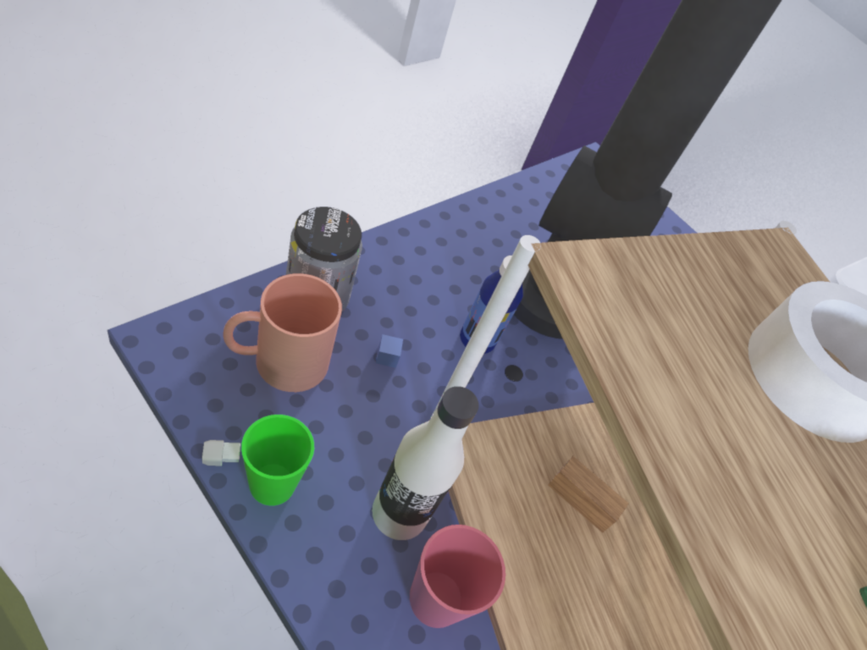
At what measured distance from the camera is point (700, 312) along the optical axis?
0.537 m

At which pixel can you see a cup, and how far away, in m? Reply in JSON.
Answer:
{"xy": [276, 457], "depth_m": 0.707}

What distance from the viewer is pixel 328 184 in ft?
6.319

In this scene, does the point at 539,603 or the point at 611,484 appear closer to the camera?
the point at 539,603

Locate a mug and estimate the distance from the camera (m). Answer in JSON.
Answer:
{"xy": [294, 314], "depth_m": 0.791}

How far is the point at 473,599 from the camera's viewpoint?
2.132 ft

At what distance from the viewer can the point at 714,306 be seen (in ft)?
1.789

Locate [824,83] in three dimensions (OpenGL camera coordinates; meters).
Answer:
(1.786, 1.105, -3.131)

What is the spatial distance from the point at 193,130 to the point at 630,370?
5.733 ft

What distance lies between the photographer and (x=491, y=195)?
1068 millimetres

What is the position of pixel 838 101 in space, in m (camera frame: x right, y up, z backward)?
(1.808, 1.000, -3.058)

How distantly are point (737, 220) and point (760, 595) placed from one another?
215.0 centimetres

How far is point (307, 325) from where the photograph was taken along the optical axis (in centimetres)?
80.6

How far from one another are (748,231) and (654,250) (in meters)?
0.114

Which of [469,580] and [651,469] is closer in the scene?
[651,469]

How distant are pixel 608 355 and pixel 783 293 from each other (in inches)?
7.86

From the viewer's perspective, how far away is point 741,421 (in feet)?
1.574

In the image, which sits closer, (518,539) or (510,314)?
(518,539)

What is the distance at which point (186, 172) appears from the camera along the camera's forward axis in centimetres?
181.9
